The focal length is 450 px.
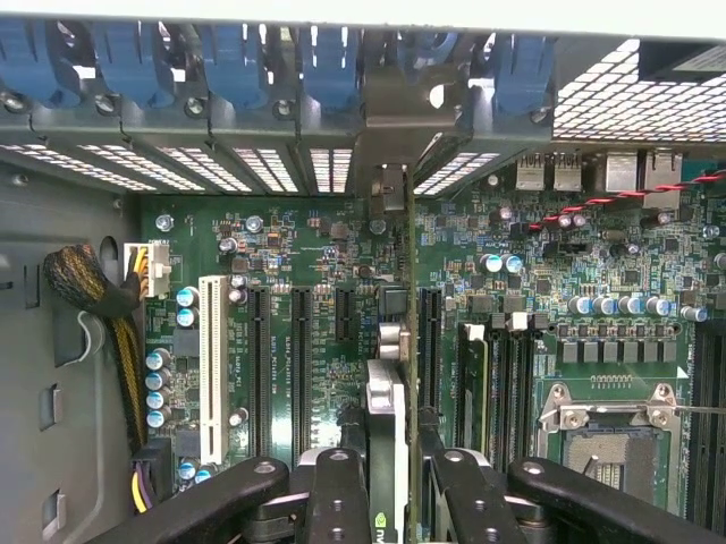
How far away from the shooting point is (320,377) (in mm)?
218

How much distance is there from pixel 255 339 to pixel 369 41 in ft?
0.496

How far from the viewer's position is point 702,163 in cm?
21.1

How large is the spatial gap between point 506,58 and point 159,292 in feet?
0.552

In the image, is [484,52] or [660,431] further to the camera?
[660,431]

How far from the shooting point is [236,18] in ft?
0.216

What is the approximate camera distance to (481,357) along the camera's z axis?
19.4 centimetres

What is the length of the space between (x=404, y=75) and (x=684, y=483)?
0.842 ft

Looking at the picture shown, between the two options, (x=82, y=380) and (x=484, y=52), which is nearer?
(x=484, y=52)

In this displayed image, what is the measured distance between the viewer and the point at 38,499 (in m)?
0.148

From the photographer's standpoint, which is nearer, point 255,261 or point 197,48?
point 197,48

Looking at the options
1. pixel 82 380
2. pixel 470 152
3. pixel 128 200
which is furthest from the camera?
pixel 128 200

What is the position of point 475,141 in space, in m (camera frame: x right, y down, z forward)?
(0.028, -0.034, 0.111)

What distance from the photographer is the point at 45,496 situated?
0.152 m

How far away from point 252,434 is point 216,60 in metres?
0.175

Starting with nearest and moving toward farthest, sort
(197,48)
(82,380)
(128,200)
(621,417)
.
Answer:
(197,48), (82,380), (128,200), (621,417)

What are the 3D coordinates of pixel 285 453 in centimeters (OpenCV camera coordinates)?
(-3.7, 8.6, 21.8)

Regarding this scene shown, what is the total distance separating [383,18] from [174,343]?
182mm

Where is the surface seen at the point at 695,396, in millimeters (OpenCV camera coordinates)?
(174, 62, 229)

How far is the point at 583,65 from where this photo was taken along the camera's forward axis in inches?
4.43

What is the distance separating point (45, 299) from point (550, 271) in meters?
0.215

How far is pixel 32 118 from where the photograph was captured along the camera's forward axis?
4.00 inches

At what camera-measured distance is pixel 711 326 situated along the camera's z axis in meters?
0.225
